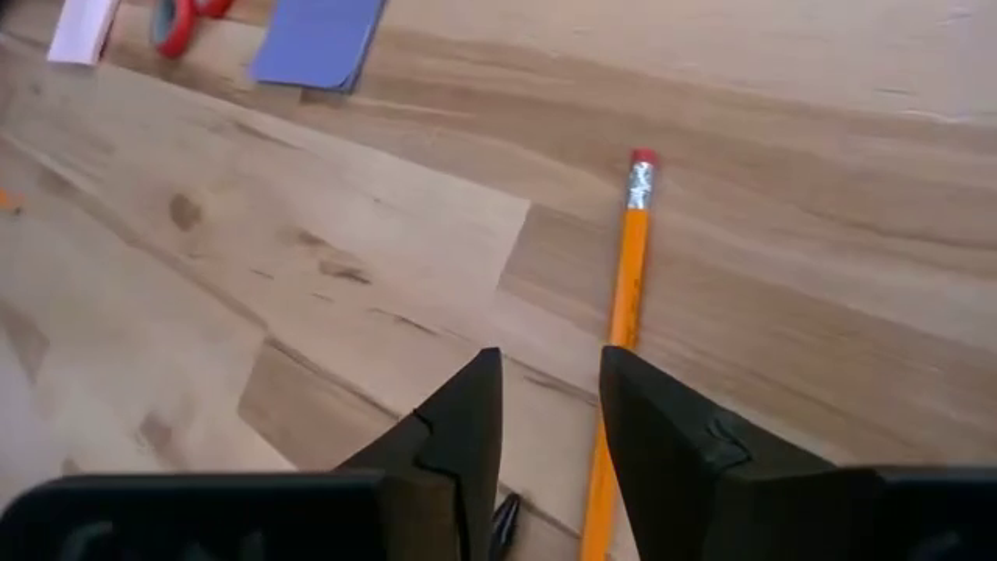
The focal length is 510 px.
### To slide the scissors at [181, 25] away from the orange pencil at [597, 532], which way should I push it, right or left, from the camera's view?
left

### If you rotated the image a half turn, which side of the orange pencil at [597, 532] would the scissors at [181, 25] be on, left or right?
right

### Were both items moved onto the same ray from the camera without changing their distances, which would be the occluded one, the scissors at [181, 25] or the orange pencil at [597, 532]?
the scissors

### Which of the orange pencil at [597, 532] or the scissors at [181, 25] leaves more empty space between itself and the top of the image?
the orange pencil

